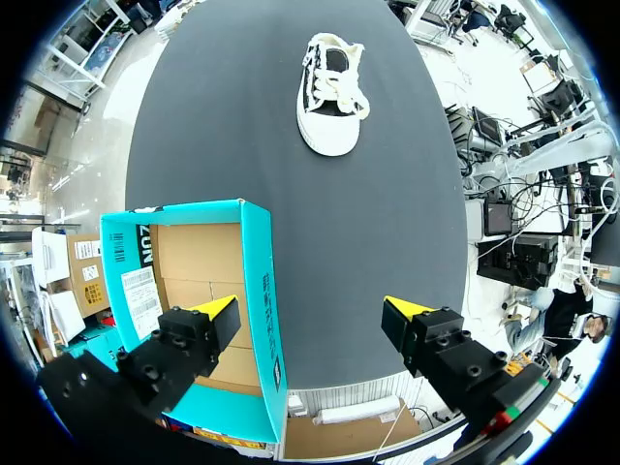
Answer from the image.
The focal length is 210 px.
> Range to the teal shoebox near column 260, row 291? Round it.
Approximately 21 centimeters
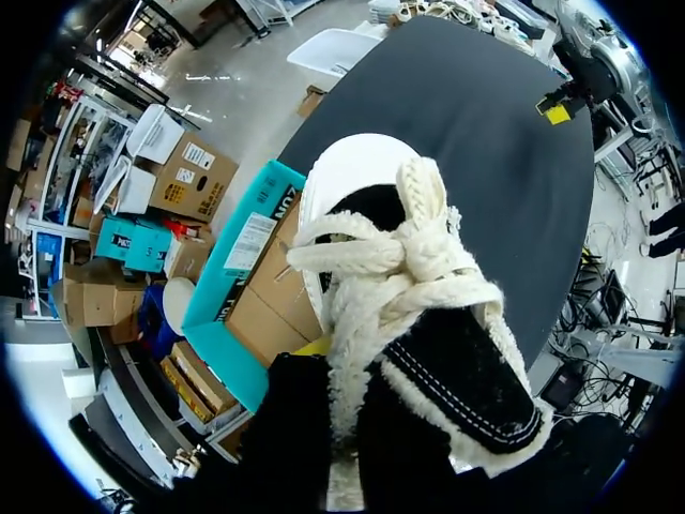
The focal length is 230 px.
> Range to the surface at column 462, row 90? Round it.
Approximately 38 centimeters
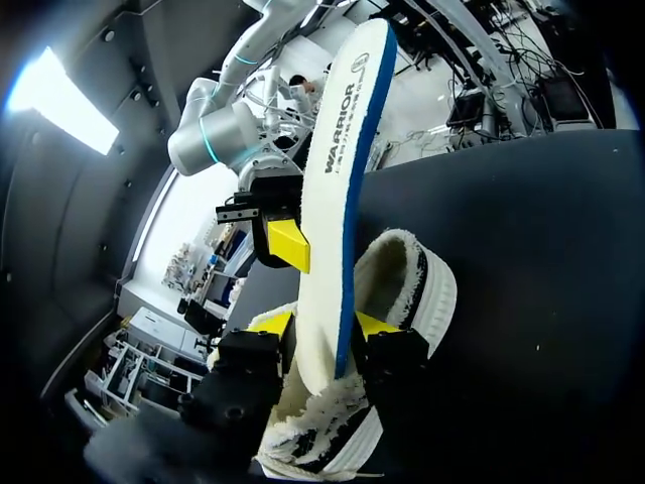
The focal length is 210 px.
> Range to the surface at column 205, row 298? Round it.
Approximately 359 centimeters
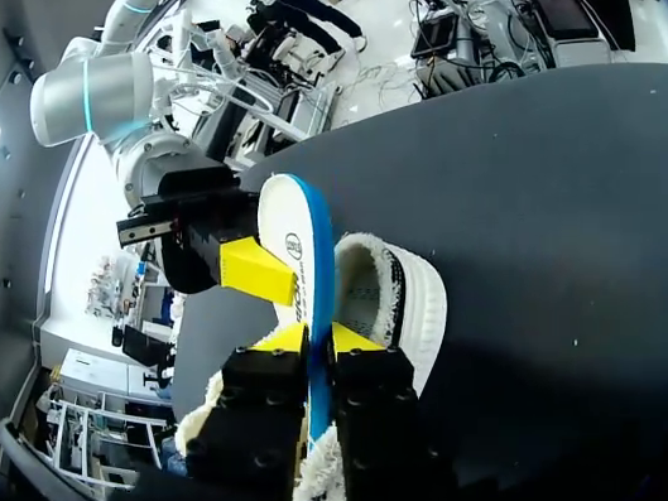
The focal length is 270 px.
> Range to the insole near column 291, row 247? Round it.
Approximately 12 centimeters
